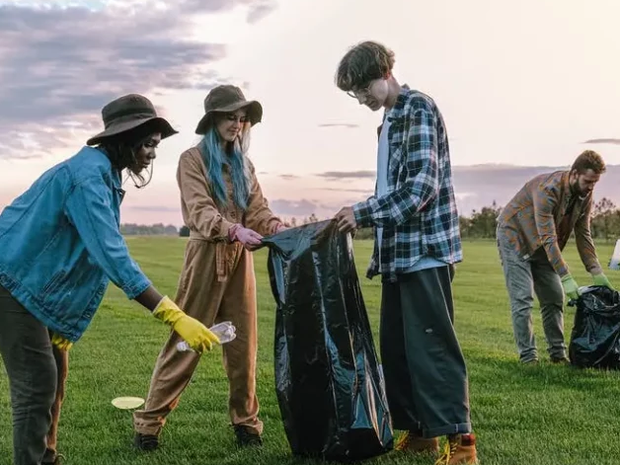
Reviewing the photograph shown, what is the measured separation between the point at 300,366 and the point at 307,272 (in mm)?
465

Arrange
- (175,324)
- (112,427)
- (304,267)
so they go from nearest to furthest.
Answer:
(175,324) < (304,267) < (112,427)

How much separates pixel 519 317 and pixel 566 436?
2.53m

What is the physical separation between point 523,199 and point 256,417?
3.49 m

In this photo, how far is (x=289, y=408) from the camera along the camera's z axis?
4255mm

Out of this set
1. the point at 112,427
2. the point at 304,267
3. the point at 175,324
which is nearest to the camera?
the point at 175,324

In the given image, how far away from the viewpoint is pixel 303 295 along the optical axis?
4.21m

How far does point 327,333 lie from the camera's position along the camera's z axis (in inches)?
164

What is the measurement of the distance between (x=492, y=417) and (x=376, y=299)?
9200mm

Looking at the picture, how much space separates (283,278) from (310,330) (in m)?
0.30

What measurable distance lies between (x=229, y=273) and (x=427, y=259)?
1139 mm

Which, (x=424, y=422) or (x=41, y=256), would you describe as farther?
(x=424, y=422)

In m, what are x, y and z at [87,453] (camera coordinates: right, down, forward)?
(-1.21, 1.20, 4.66)

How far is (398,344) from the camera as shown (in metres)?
4.47

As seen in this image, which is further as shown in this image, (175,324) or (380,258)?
(380,258)

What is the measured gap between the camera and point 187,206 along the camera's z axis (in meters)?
4.62

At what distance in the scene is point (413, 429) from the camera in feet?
14.6

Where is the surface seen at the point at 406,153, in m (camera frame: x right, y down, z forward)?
(0.48, -0.39, 4.19)

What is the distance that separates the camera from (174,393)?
4781 mm

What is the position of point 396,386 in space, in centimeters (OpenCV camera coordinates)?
(46, 82, 451)

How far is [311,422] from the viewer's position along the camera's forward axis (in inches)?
166

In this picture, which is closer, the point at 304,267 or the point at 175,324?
the point at 175,324

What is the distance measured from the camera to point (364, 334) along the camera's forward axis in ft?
13.9
